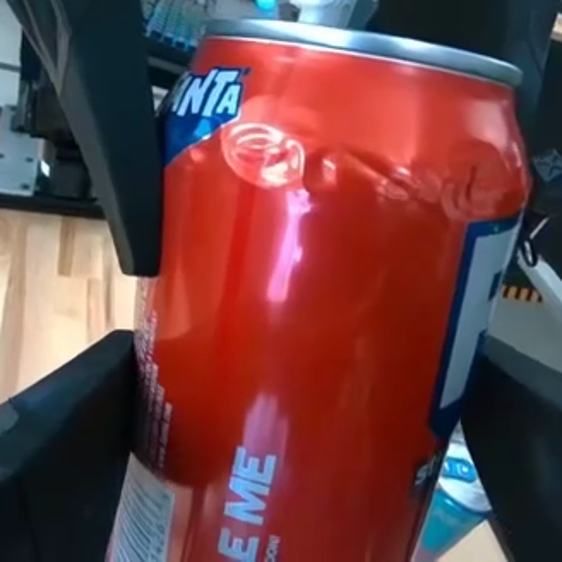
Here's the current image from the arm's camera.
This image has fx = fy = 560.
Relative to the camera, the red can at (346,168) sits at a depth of 0.070 metres.
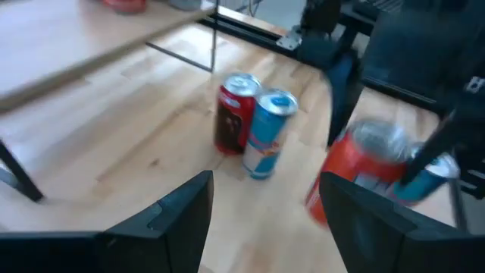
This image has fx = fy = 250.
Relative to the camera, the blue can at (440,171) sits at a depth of 0.262 metres.
